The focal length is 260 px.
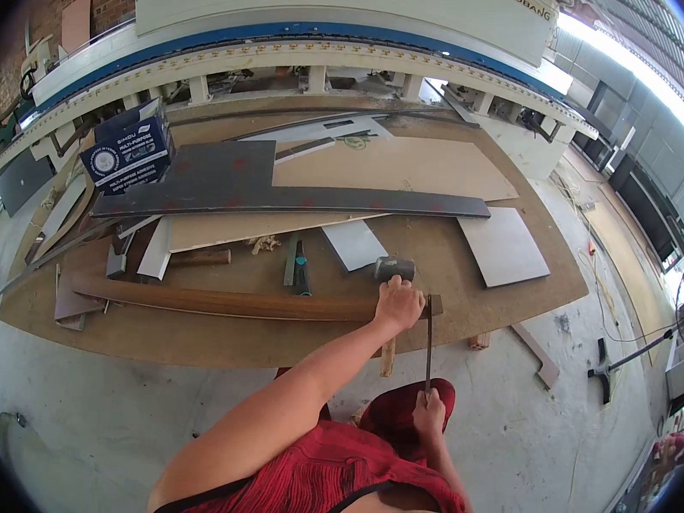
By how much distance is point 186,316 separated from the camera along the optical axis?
18.23 inches

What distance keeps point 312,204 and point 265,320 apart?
311 mm

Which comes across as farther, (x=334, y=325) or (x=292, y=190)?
(x=292, y=190)

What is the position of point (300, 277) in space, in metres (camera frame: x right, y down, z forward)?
(-0.090, 0.046, 0.569)

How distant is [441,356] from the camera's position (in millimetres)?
1081

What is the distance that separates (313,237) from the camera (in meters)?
0.649

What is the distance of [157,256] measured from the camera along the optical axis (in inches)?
19.92

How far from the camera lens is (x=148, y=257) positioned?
0.497 m

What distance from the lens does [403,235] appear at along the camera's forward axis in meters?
0.691

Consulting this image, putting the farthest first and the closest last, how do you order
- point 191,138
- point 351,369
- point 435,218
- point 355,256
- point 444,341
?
1. point 191,138
2. point 435,218
3. point 355,256
4. point 444,341
5. point 351,369

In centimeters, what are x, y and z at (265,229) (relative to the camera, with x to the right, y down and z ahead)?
(-18.1, -6.2, 60.0)

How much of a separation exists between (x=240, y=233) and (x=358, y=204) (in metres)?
0.308

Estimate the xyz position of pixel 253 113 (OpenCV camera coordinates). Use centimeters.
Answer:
(-38.3, -61.1, 96.0)

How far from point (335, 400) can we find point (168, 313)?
2.463 feet

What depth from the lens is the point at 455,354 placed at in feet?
3.617

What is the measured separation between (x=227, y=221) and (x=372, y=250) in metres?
0.356

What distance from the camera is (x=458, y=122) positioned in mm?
1185

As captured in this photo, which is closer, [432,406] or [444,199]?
[432,406]

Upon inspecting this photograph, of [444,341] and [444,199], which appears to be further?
[444,199]

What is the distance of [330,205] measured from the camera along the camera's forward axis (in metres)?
0.661

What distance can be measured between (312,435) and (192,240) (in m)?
0.499

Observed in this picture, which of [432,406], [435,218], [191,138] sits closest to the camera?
[432,406]

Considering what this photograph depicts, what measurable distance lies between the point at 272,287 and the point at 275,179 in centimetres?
29.0
